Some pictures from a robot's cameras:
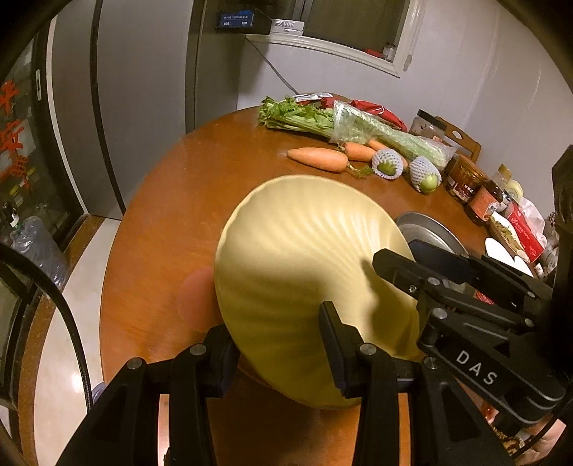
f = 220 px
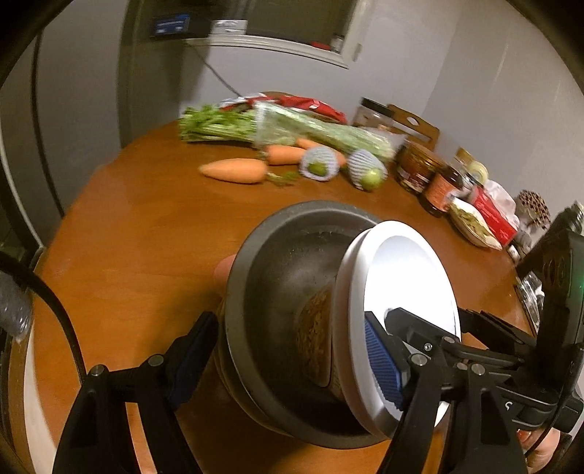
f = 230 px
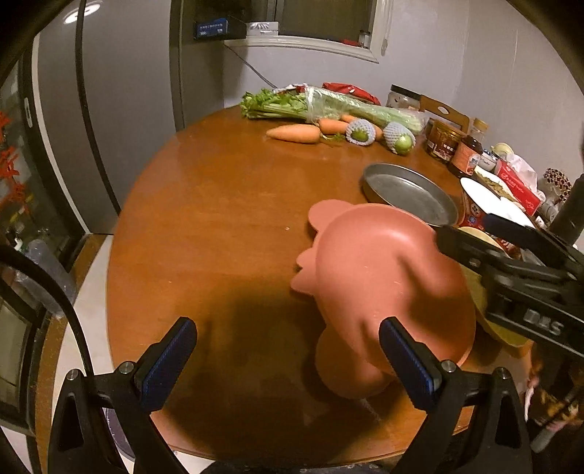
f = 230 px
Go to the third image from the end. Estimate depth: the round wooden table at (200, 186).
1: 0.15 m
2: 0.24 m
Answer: 2
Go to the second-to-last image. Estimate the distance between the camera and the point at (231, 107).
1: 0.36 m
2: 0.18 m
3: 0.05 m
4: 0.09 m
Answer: 1
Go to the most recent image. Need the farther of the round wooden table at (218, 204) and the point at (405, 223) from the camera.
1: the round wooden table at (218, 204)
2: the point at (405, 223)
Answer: 1
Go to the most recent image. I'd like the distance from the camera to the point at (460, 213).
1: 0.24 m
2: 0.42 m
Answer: 1
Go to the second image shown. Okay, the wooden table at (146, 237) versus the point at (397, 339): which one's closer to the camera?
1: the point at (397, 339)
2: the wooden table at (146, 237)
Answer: 1
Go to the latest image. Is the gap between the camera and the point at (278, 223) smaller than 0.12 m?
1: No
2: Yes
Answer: 1
